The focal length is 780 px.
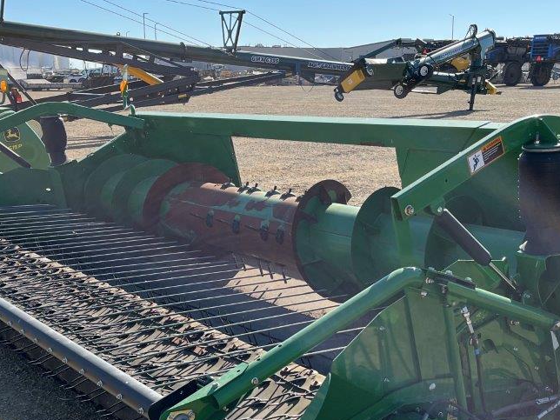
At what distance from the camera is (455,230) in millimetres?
2609

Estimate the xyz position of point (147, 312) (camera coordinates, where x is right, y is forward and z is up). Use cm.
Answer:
(-67, 395, -52)

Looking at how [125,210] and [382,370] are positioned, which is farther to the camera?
[125,210]

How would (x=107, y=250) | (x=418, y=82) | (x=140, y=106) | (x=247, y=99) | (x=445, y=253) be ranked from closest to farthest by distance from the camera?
(x=445, y=253) → (x=107, y=250) → (x=418, y=82) → (x=140, y=106) → (x=247, y=99)

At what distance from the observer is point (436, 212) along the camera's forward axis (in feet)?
8.84

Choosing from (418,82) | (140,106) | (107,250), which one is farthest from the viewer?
(140,106)

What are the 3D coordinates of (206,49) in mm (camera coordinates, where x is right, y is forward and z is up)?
(-1673, 18385, 3641)

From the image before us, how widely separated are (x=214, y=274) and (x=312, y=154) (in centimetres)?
949

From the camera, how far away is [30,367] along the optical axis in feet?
14.3

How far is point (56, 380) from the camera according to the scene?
4.07m

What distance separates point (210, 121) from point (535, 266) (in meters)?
2.91

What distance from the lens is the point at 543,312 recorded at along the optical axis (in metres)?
2.94

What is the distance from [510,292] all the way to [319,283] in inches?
61.0

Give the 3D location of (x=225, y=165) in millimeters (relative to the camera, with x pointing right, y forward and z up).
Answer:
(-400, 5846, 321)

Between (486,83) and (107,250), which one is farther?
(486,83)

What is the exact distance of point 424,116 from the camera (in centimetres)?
1968

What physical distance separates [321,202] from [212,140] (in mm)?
1624

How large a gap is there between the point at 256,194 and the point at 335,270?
2.91ft

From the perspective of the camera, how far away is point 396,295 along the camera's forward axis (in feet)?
8.77

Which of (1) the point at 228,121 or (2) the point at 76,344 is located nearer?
(2) the point at 76,344

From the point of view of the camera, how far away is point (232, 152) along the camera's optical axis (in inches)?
231

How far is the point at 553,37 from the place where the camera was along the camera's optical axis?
32.6m

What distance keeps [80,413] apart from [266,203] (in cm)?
167
